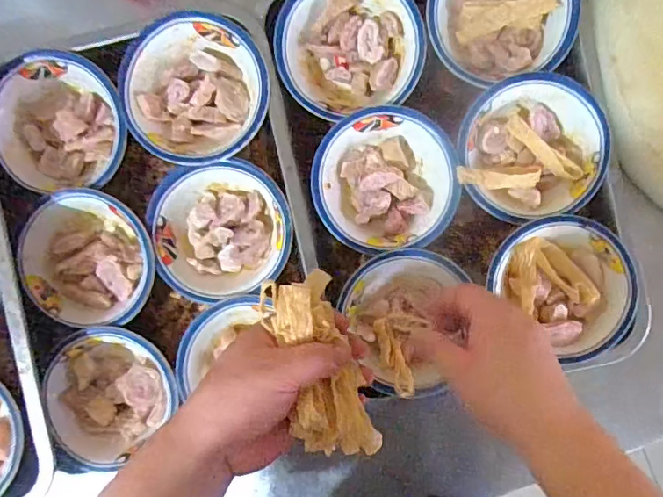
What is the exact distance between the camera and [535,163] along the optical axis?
1.458 feet

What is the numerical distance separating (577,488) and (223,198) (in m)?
0.369

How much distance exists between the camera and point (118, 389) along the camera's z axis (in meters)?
0.482

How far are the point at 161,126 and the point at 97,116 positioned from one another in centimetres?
6.7

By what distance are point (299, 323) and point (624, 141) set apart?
316mm

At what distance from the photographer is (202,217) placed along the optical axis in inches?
18.78

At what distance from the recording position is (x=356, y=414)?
0.371m

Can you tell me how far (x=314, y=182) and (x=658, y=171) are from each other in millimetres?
295

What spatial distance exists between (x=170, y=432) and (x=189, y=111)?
0.277 m

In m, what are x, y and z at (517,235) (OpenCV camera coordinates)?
(0.166, -0.011, 0.431)

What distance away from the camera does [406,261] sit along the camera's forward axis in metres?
0.448

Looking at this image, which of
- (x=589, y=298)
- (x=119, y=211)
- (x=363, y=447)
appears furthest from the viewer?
(x=119, y=211)

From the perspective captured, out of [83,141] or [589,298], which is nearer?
[589,298]

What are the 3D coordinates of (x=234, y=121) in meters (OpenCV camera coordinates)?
(-0.085, -0.114, 0.471)

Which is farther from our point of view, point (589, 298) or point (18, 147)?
point (18, 147)

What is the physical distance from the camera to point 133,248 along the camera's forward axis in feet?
1.572

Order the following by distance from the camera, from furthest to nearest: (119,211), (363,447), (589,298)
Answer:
(119,211)
(589,298)
(363,447)

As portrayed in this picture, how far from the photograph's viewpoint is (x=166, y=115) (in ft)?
1.538

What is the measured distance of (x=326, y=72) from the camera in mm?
470

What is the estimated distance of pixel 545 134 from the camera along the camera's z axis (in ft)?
1.439

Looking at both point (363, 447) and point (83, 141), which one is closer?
point (363, 447)

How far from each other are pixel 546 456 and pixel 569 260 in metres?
0.187

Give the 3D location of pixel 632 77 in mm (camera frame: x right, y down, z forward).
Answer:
(250, -141, 395)
